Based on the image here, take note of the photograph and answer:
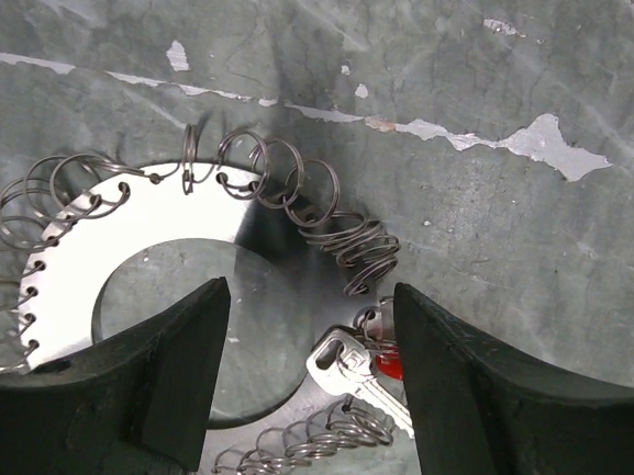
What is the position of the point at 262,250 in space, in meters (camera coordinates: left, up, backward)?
(0.020, -0.005, -0.158)

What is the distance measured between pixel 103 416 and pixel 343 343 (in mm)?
115

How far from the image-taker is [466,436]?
0.081 meters

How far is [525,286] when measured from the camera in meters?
0.167

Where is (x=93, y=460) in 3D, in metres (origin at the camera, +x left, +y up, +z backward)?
(0.034, -0.034, -0.064)

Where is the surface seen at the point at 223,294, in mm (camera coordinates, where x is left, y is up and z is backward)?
(32, -20, -148)

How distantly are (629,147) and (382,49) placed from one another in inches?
3.69

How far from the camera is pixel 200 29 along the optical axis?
0.134m

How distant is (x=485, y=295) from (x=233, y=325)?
10.0cm

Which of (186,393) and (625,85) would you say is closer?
(186,393)

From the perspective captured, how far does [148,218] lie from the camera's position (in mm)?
153

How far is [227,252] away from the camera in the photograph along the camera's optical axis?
16.0 cm

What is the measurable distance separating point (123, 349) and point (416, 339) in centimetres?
7.5

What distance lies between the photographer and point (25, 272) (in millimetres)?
158

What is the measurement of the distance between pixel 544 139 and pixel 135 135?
0.460 feet

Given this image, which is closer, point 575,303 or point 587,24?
point 587,24

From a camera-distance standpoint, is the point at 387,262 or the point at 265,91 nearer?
the point at 265,91

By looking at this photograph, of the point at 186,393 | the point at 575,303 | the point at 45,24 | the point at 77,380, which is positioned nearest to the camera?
the point at 77,380

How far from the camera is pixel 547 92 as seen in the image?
14.3 cm

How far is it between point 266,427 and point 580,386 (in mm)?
148

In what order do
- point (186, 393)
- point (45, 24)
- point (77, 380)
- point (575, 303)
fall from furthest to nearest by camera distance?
point (575, 303), point (45, 24), point (186, 393), point (77, 380)

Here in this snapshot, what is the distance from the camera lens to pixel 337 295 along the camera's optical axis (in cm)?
16.6

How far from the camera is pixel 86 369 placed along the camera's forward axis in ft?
0.244
